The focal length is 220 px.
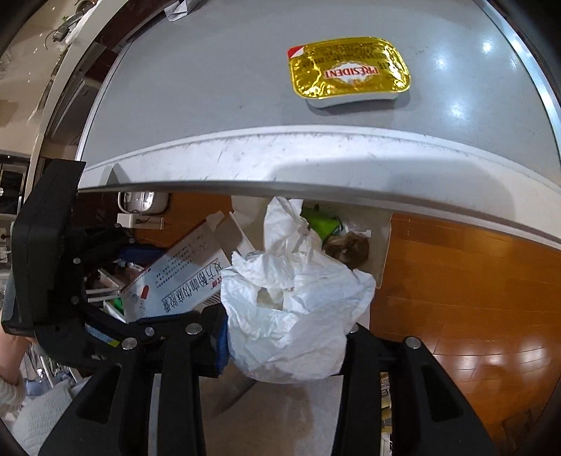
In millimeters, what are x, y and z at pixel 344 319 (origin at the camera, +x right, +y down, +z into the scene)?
(29, 32, 77)

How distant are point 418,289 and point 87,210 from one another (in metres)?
1.77

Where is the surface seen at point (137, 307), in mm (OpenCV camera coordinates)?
(-112, 60, 151)

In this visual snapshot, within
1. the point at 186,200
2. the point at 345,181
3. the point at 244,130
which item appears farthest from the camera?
the point at 186,200

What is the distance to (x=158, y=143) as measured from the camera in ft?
0.42

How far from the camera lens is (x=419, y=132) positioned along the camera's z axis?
0.07m

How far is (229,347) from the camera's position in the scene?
0.08m

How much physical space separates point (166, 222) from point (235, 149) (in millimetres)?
1173

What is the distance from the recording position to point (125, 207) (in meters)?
1.03

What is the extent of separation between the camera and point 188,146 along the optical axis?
9.0cm

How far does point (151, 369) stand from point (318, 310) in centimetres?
7.0

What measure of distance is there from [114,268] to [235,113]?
1310 mm

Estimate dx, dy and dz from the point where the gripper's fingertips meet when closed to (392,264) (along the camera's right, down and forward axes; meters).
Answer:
(0.438, 0.064, 0.552)

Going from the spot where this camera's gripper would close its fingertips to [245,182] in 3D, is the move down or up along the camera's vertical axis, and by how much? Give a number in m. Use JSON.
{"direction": "up", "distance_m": 0.057}

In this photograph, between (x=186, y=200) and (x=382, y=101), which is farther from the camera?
(x=186, y=200)

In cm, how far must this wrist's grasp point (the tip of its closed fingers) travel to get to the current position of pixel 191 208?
99.8

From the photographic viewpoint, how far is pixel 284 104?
9.0 centimetres

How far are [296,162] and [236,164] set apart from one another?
2.4 centimetres

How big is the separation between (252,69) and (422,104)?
0.306ft

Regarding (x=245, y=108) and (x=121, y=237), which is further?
(x=121, y=237)

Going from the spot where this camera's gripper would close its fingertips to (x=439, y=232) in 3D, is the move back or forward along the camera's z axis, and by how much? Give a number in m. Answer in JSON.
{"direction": "forward", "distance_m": 0.480}

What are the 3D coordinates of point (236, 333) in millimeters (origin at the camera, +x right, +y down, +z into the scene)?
(-14, 40, 83)

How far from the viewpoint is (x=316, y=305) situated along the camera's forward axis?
8.1 centimetres

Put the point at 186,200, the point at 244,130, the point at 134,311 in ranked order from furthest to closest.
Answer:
the point at 186,200
the point at 134,311
the point at 244,130

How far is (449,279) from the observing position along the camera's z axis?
23.06 inches

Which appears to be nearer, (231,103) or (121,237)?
(231,103)

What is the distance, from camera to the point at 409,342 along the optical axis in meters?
0.06
